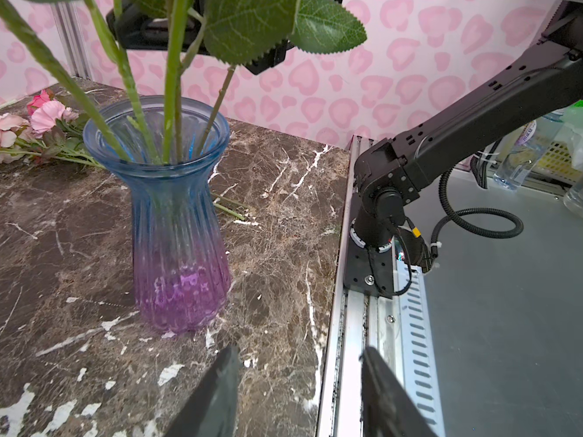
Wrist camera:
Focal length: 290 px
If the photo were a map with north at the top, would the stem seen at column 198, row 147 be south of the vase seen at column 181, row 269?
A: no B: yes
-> A
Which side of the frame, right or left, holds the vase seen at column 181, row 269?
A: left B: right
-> A
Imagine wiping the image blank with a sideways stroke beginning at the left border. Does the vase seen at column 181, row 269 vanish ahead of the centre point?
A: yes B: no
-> A
